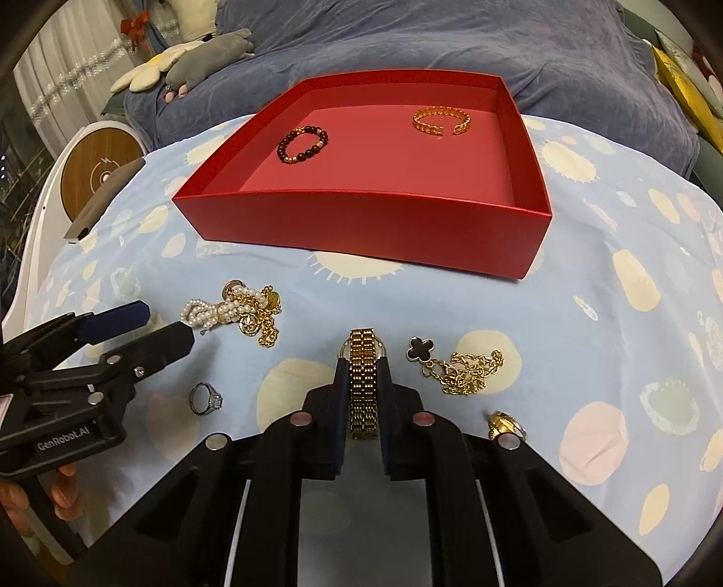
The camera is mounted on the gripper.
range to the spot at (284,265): 17 cm
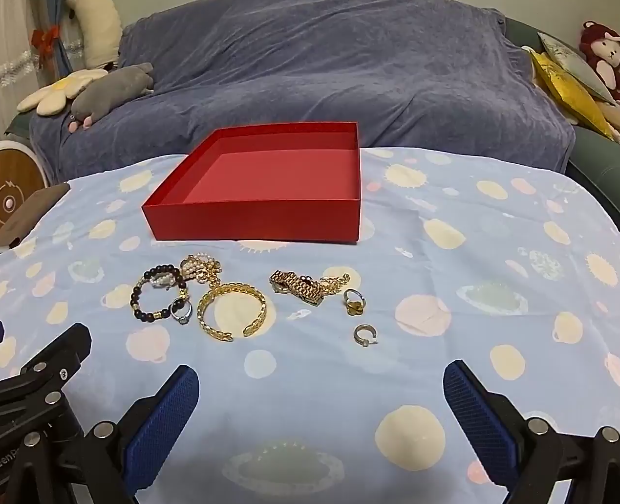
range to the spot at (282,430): 17 cm
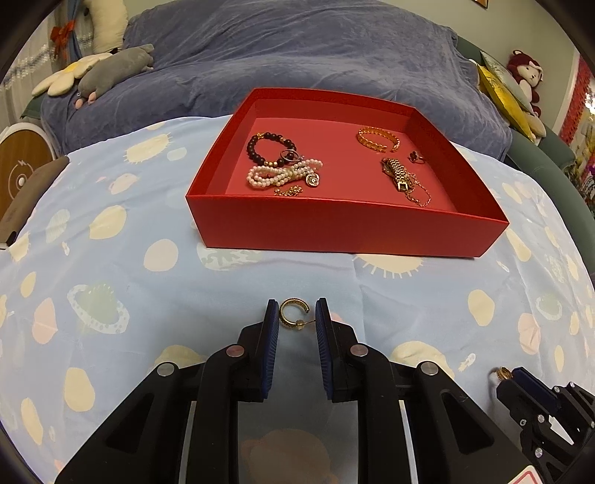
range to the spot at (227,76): 56 cm
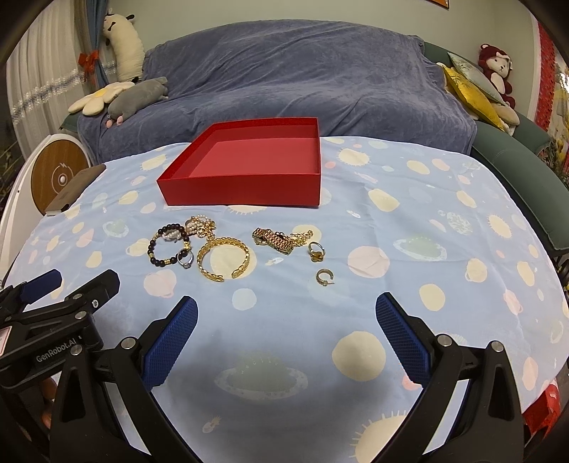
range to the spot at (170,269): 23 cm
